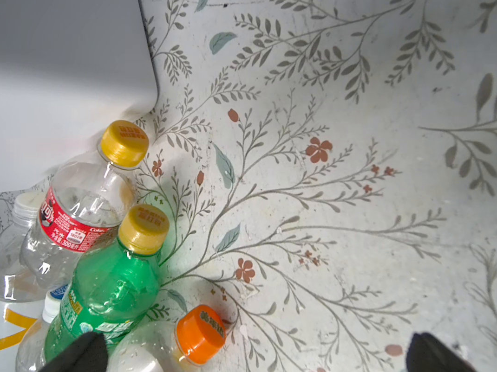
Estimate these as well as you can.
Question: To line up with the red label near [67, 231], should the gripper sidestep left or right?
Answer: left

Question: To get to the red label, what vertical direction in the photo does the green bottle need to move in?
Answer: up

Question: Move the green bottle, not the camera: which way, horizontally, gets it centred in the image?
Answer: right

